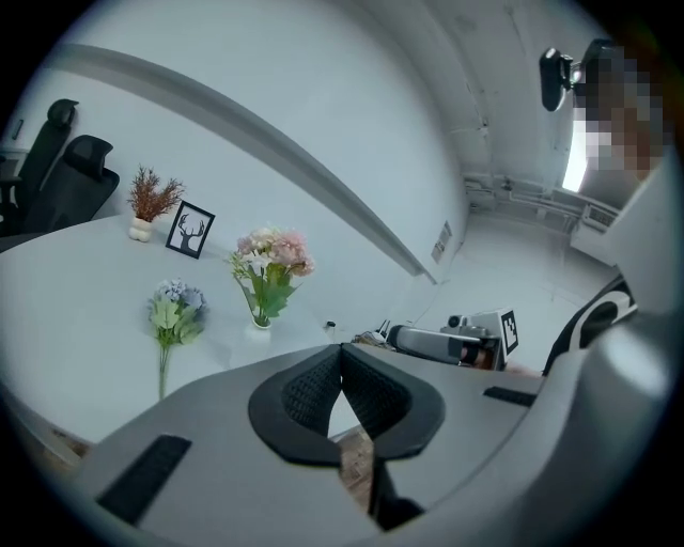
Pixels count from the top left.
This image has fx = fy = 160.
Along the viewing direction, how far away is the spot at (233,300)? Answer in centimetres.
47.1 cm.
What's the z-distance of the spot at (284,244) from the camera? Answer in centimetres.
24.6 cm.
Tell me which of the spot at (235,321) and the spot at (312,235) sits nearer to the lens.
The spot at (235,321).
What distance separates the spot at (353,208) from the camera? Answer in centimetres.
121.7 cm.
